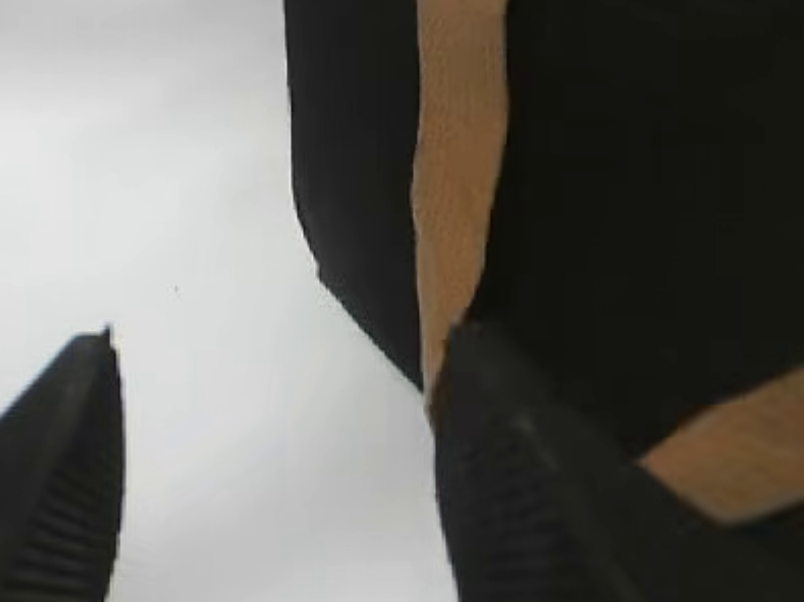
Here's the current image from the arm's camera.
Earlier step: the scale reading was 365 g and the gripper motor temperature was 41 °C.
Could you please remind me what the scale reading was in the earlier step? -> The scale reading was 365 g.
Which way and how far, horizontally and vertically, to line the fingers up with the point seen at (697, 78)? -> Right: 9.2 centimeters, up: 0.8 centimeters.
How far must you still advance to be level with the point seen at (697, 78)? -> About 10.7 centimeters.
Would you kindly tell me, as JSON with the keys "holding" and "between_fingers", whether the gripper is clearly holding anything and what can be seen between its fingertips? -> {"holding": null, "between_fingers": "pale surface"}
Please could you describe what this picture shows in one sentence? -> A close-up view from a gripper shows its two dark, ribbed fingers open over a pale surface, with a black object edged by tan strips on the right.
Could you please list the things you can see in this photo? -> I can see two dark ribbed gripper fingers, a black object with tan strips, and a pale surface.
